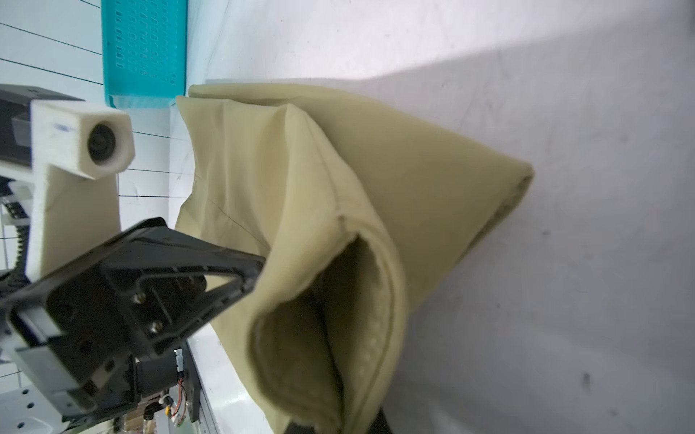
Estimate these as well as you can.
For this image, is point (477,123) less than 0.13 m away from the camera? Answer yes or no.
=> Yes.
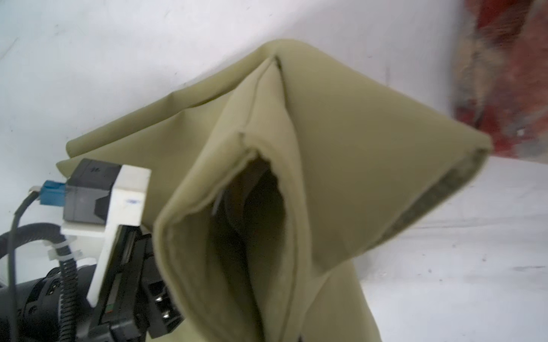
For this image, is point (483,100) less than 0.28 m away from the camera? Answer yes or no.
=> Yes.
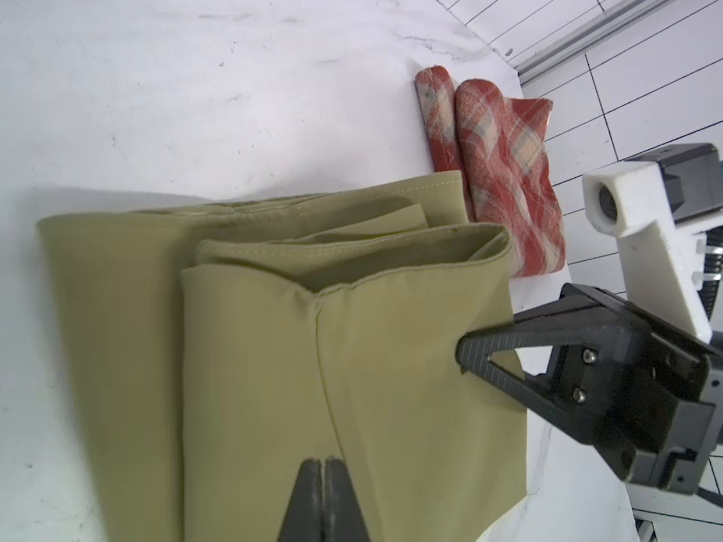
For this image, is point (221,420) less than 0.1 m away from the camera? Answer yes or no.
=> No.
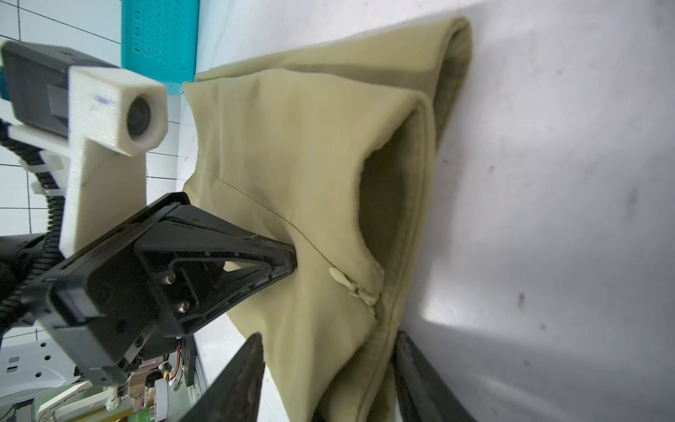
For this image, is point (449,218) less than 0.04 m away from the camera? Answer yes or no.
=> No.
